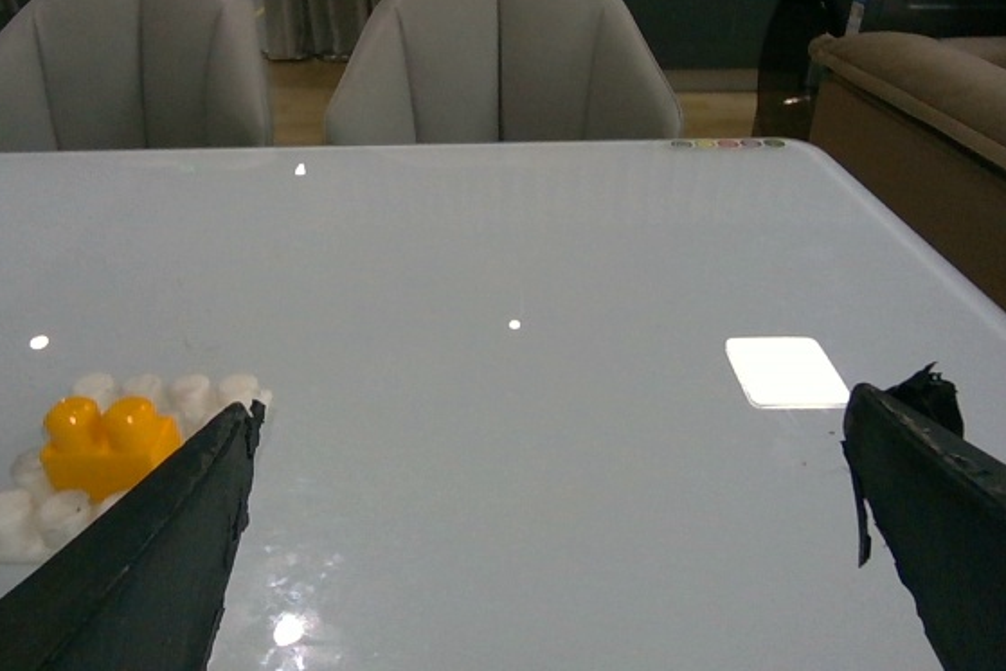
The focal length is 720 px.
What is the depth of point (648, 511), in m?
0.400
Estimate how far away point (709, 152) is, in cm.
84.2
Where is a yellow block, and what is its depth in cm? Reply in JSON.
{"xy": [103, 445], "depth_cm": 37.7}
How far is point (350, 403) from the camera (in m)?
0.479
